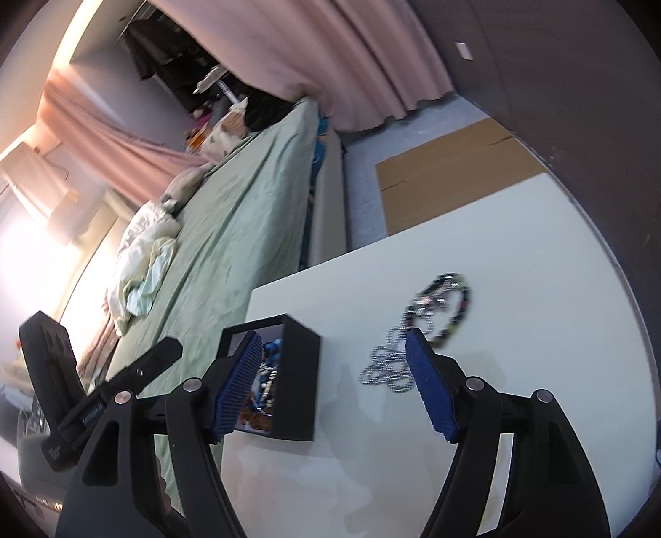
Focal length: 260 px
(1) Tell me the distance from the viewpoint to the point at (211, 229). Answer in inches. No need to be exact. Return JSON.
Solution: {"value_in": 30}
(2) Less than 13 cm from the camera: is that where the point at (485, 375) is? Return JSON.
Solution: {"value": false}
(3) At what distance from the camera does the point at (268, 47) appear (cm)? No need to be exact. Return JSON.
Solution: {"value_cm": 103}
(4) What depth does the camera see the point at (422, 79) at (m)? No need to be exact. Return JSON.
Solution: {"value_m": 1.12}
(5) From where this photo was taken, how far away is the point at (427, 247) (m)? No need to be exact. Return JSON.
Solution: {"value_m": 0.26}
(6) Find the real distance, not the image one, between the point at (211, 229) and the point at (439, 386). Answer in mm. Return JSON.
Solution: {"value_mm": 818}
